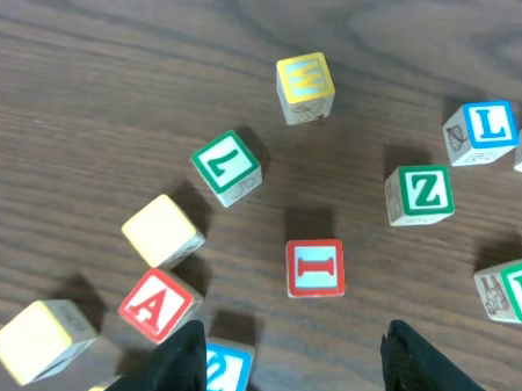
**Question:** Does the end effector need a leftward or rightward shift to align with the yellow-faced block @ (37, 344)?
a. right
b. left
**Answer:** b

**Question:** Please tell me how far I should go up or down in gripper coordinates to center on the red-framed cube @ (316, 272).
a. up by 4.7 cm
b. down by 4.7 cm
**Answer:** b

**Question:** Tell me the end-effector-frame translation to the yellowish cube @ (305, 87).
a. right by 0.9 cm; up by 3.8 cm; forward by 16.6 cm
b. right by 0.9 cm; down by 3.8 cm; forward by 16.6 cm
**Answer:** a

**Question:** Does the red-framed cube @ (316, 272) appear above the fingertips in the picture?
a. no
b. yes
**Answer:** b

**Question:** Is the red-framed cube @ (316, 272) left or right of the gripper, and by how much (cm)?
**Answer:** Right by 1.4 cm

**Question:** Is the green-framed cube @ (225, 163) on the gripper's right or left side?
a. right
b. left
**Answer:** b

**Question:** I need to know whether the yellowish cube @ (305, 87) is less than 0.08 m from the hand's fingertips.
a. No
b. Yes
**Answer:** a

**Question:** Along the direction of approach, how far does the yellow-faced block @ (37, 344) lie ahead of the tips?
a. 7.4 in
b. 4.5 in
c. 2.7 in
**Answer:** c

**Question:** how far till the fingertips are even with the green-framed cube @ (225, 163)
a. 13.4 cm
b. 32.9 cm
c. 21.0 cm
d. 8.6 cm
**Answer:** a

